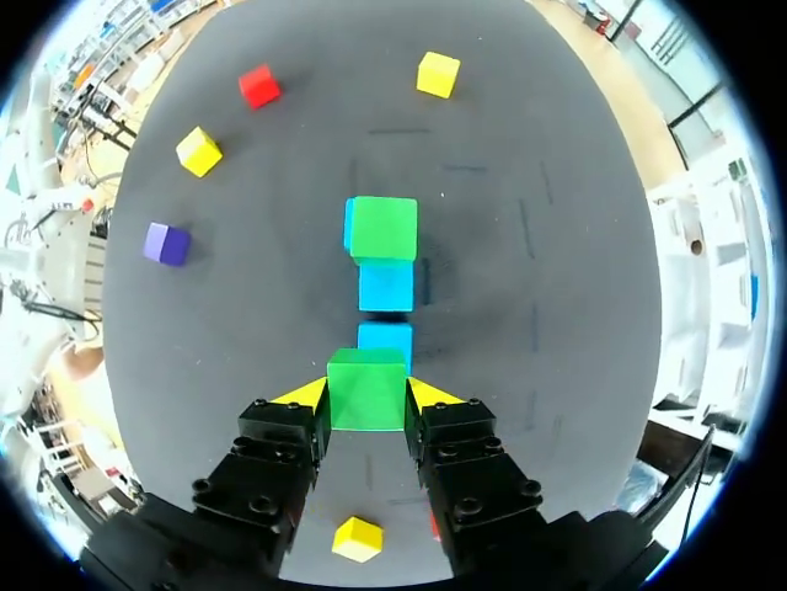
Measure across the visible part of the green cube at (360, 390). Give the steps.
Physical span: about 2.9 cm
Edges: (328, 390), (405, 390)
Span in the image = 405 - 328 = 77 px
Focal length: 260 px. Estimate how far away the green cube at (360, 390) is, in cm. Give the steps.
Distance from the camera = focal length * physical span / span in the image = 260 * 2.9 / 77 = 9.8 cm
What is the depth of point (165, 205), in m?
0.190
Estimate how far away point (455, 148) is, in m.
0.180
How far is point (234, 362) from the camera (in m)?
0.175
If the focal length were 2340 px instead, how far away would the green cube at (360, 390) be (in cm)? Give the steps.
Distance from the camera = focal length * physical span / span in the image = 2340 * 2.9 / 77 = 88.1 cm
